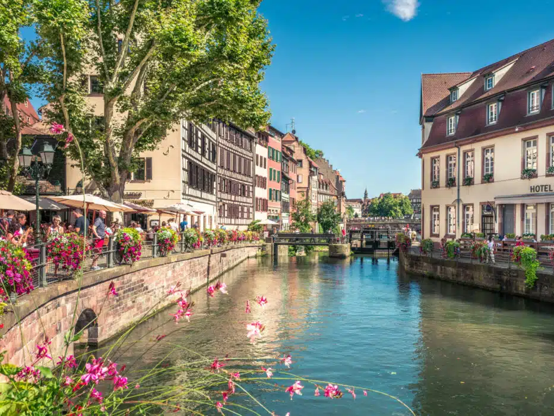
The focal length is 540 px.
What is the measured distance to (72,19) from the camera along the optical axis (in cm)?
1582

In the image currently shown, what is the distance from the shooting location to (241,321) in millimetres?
16342

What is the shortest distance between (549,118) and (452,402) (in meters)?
18.7

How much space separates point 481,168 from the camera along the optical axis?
1142 inches

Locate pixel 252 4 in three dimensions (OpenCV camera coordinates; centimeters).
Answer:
(-93, -761, 2020)

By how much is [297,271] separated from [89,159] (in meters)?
19.3

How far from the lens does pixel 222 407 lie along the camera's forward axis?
12.9 ft

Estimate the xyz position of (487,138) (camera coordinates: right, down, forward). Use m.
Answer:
(11.22, -3.72, 28.18)

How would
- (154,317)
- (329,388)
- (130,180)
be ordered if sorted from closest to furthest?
(329,388)
(154,317)
(130,180)

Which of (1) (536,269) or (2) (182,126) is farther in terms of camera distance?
(2) (182,126)

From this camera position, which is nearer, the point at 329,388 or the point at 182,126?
the point at 329,388

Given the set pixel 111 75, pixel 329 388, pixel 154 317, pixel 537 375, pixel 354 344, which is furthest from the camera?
pixel 111 75

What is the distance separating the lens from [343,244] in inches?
1973

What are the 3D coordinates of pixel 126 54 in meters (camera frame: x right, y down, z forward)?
(-5.44, -5.55, 19.82)

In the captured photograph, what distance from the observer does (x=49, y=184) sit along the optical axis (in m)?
29.2

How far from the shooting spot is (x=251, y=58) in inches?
767

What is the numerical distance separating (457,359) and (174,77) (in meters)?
13.2

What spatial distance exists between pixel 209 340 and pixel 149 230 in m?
11.5

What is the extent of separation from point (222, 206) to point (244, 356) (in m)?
31.6

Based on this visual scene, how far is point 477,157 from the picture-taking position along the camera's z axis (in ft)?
96.0

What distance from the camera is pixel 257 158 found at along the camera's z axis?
56.1 meters

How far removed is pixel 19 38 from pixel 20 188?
20.9 feet

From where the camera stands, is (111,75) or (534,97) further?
(534,97)
